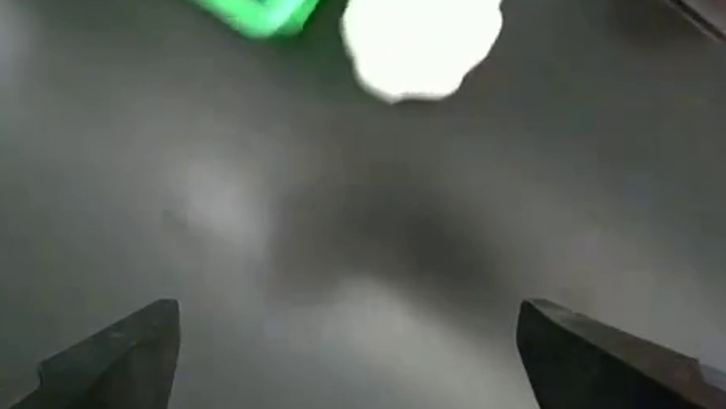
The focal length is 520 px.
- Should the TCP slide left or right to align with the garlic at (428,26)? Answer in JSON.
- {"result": "right"}
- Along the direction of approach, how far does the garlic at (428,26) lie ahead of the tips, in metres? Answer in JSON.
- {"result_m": 0.105}
